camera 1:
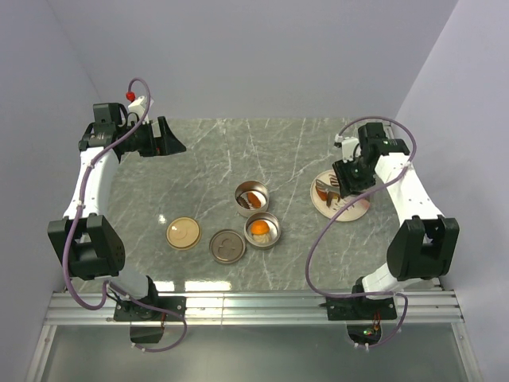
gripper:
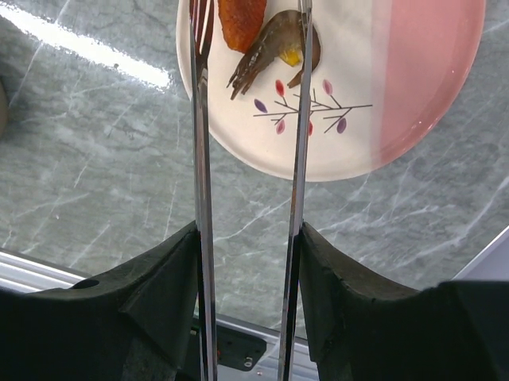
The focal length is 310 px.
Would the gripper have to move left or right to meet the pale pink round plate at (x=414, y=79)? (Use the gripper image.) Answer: Right
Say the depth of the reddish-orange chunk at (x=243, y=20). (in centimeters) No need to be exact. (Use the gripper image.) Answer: 21cm
